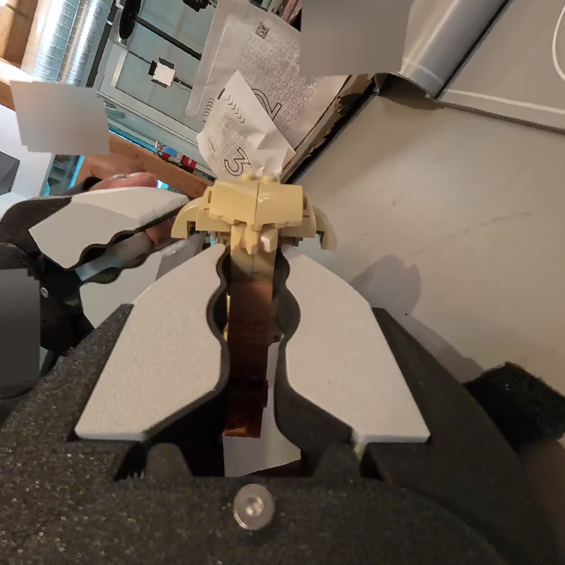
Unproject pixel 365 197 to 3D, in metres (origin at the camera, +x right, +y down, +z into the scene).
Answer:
(0.055, -0.058, 0.233)

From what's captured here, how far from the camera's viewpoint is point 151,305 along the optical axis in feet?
0.298

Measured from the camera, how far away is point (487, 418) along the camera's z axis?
71 mm

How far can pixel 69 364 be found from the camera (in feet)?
0.237

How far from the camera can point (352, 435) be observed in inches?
2.60

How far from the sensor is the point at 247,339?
12.4 cm

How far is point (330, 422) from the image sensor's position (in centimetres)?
6.8

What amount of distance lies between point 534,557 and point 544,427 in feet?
0.194

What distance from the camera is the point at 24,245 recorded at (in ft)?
0.559

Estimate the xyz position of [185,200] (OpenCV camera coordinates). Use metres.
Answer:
(-0.043, -0.036, 0.143)

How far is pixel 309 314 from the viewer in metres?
0.093

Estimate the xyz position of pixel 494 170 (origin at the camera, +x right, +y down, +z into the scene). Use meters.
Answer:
(0.088, -0.047, 0.149)

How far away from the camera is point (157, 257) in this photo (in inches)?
5.70

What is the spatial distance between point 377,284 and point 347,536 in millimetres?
148
